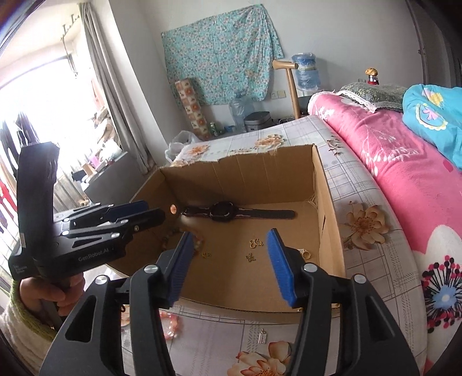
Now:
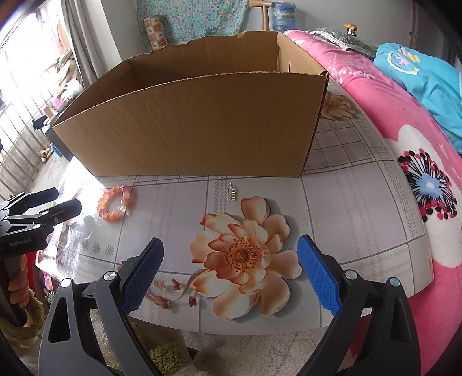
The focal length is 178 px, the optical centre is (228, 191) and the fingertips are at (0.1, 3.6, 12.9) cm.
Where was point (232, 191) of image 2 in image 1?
[263, 336]
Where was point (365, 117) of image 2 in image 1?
[398, 232]
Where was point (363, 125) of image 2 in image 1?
[393, 250]
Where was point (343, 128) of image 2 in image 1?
[373, 260]
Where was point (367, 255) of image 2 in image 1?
out of view
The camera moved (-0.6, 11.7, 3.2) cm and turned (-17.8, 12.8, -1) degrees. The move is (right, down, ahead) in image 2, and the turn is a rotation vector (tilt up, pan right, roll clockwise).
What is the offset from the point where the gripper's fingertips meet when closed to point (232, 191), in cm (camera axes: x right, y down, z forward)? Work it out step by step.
Same point in image 1: (263, 336)
Lens distortion: too large to triangulate
Estimated depth ≈ 17.7 cm
Right of the camera = (x − centre x) × depth / focal length = (232 − 228) × 17.7 / 178 = 0.4 cm
Down from the camera = (y − centre y) × depth / focal length = (191 − 191) × 17.7 / 178 = 0.0 cm
From the fingertips = (right, down, depth) − fingertips = (0.4, 0.0, 17.7) − (0.1, 3.6, 12.9) = (0.3, -3.6, 4.8) cm
Would closing now pinch that exact spot? no
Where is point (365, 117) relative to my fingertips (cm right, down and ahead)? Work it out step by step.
Same point in image 1: (398, 232)
Lens distortion: too large to triangulate
Estimated depth ≈ 19.2 cm
Right of the camera ≈ 20.6 cm
Down from the camera ≈ -11.2 cm
From the fingertips = (right, down, depth) − fingertips = (20.6, -11.2, 19.2) − (0.1, 3.6, 12.9) = (20.5, -14.8, 6.3) cm
Would closing now pinch that exact spot? no
